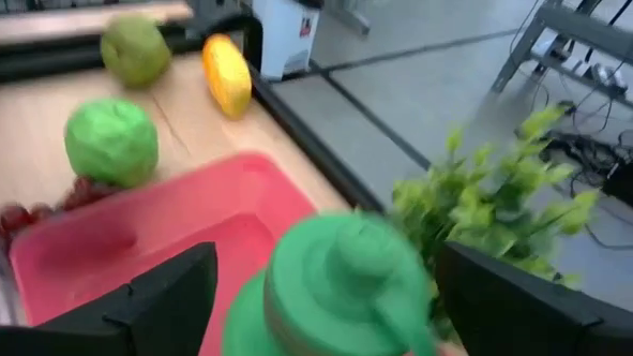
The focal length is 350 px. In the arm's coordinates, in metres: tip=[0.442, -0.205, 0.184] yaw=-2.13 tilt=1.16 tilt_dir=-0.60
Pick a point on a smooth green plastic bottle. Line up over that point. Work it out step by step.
Smooth green plastic bottle: at (338, 306)
Going straight down, the gripper lands at: (325, 254)
Gap right in the picture ≈ 0.001 m
Gap up in the picture ≈ -0.022 m
Picture right, in the arm's axes = (cos(yaw), sin(yaw)) = (cos(-2.13), sin(-2.13)) = (-0.531, -0.848)
Picture up, in the arm's axes = (-sin(yaw), cos(yaw)) = (0.848, -0.531)
Move = gap right × picture right + gap up × picture up = 0.001 × (-0.531, -0.848) + (-0.022) × (0.848, -0.531) = (-0.019, 0.011) m
Target = tip + move = (0.442, -0.205) + (-0.019, 0.011) = (0.423, -0.194) m
Distance to move = √((-0.019)² + 0.011²) = 0.022 m
Lined up before the move (within 0.02 m)? 0.022 ≥ 0.02, so no
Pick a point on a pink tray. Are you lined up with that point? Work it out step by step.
Pink tray: at (162, 232)
Going straight down, the gripper lands at: (325, 254)
Gap right in the picture ≈ -0.104 m
Gap up in the picture ≈ 0.117 m
Picture right, in the arm's axes = (cos(yaw), sin(yaw)) = (cos(-2.13), sin(-2.13)) = (-0.531, -0.848)
Picture up, in the arm's axes = (-sin(yaw), cos(yaw)) = (0.848, -0.531)
Move = gap right × picture right + gap up × picture up = -0.104 × (-0.531, -0.848) + 0.117 × (0.848, -0.531) = (0.154, 0.026) m
Target = tip + move = (0.442, -0.205) + (0.154, 0.026) = (0.596, -0.179) m
Distance to move = √(0.154² + 0.026²) = 0.156 m
Lined up (within 0.02 m)? 0.156 ≥ 0.02, so no
